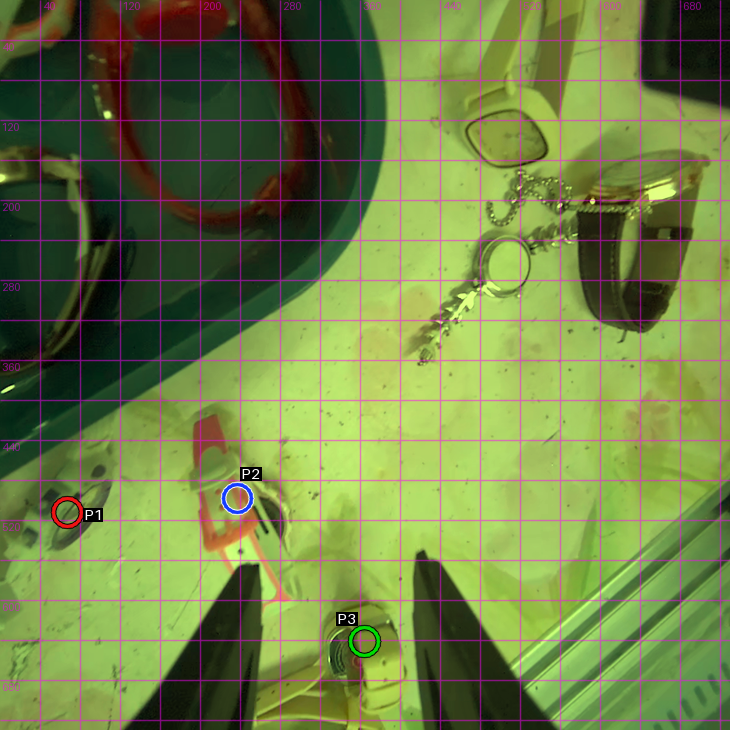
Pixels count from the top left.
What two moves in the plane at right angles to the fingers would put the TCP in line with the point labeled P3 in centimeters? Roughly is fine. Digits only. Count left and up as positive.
(-1, -7)
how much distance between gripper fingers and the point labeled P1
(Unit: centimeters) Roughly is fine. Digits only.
10
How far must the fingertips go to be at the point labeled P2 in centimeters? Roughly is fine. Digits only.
6
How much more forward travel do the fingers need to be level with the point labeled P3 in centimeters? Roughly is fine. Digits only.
3
